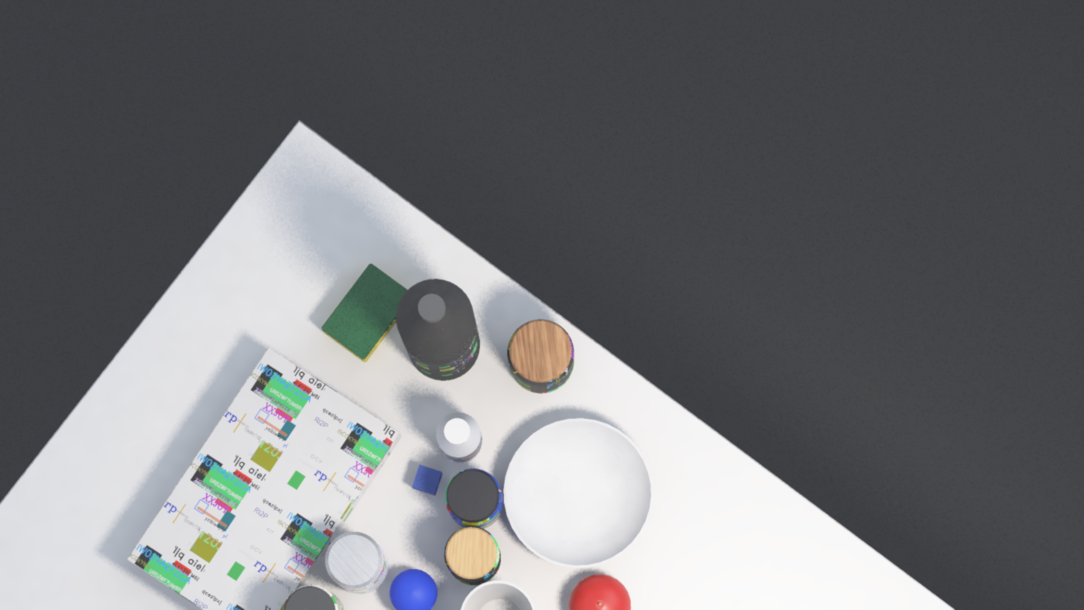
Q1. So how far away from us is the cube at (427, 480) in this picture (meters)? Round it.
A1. The cube at (427, 480) has a depth from the camera of 3.6 m.

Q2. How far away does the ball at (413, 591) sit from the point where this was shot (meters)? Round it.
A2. The photo places the ball at (413, 591) at a depth of 3.5 m.

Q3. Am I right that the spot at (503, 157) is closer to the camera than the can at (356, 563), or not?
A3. Nope

